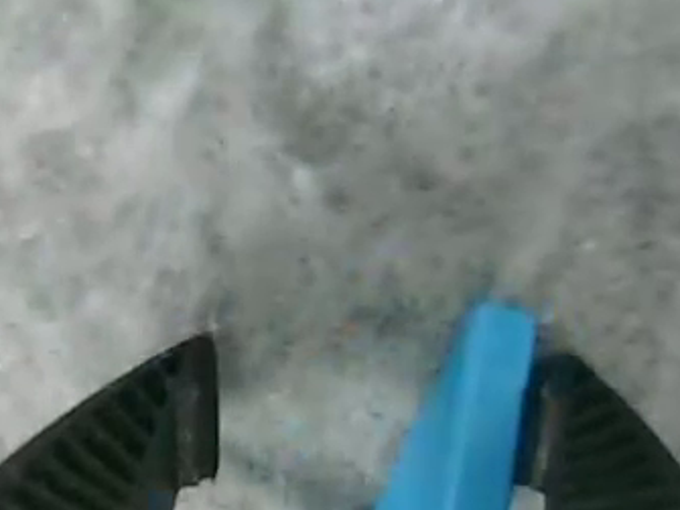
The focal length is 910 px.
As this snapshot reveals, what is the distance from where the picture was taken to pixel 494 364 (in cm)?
10.9

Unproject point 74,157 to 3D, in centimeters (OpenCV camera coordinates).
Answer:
(-3.0, -1.1, 10.1)

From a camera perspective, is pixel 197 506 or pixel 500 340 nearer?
pixel 500 340

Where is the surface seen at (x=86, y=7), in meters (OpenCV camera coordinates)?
(-0.026, -0.025, 0.092)

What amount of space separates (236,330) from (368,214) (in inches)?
0.90

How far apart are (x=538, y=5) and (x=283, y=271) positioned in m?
0.042

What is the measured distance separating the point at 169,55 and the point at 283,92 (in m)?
0.013

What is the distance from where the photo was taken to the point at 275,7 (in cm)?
9.2

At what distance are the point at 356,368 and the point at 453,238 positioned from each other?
2.2 cm

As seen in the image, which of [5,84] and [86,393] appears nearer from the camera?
[5,84]

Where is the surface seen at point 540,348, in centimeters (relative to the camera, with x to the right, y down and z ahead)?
(2.5, 1.2, 11.6)

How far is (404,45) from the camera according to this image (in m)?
0.095

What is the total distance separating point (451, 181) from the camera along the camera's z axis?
0.342 ft

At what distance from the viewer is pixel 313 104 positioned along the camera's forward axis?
98 millimetres

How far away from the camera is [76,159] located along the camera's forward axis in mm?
102

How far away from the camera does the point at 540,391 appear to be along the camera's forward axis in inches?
4.47

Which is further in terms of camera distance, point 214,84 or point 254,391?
point 254,391

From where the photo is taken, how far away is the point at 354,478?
5.04 inches

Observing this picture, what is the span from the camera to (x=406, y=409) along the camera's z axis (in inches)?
4.82
